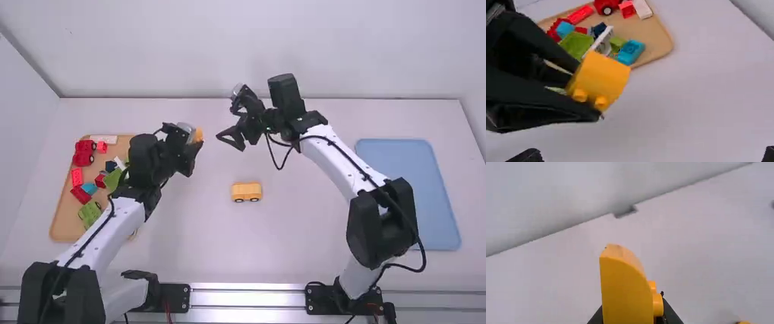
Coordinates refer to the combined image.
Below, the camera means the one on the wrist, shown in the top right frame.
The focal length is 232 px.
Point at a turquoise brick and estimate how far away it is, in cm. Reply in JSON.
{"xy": [631, 51], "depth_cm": 46.9}
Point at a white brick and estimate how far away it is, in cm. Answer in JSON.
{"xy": [641, 6], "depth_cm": 56.5}
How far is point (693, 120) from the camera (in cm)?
38.1
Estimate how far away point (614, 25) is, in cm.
55.6
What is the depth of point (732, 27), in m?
0.49
